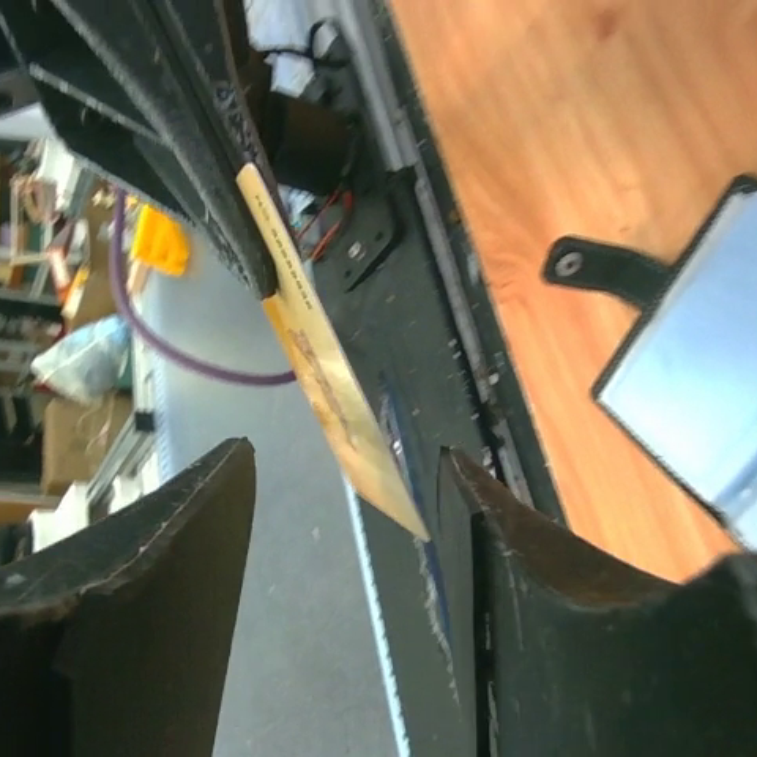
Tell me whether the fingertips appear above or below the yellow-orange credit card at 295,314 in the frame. below
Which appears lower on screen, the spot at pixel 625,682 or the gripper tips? the spot at pixel 625,682
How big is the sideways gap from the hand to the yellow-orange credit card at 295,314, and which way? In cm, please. left by 1.1 centimeters
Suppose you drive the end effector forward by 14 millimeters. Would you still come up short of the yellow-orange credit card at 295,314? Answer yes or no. yes
